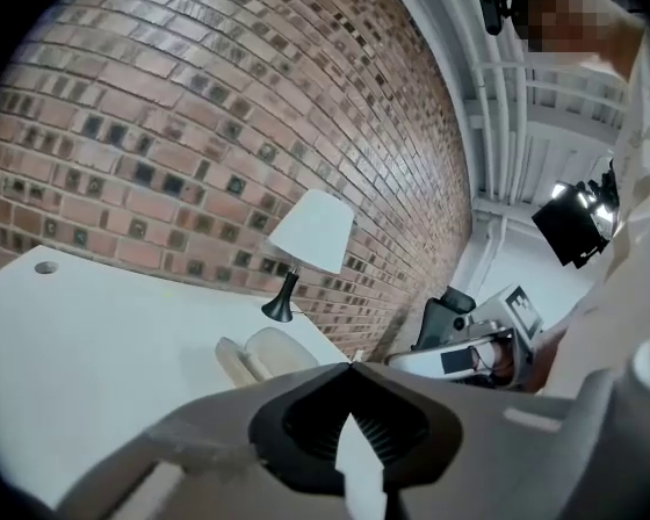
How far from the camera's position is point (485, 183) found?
169.5cm

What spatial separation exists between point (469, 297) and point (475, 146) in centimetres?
160.1

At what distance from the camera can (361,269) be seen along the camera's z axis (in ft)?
2.783

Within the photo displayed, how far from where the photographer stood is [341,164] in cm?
58.3

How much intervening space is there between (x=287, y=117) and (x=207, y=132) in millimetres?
219

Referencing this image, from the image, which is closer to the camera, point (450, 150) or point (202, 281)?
point (202, 281)

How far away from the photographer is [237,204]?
0.445 metres

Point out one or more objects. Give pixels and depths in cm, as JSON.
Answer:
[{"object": "case", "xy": [262, 354], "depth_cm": 28.7}]

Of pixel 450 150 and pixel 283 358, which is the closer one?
pixel 283 358

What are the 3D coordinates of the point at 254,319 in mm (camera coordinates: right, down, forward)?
(-185, 153, 430)

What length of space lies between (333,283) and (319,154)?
50.7 centimetres

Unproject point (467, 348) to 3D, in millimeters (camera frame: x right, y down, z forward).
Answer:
(125, 78, 115)

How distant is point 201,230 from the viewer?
1.345 feet

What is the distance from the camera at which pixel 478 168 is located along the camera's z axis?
5.144ft

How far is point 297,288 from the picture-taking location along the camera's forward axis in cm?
65.6

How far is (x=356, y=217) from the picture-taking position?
0.712 meters

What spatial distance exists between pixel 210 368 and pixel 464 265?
3041mm

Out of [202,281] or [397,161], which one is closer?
[202,281]
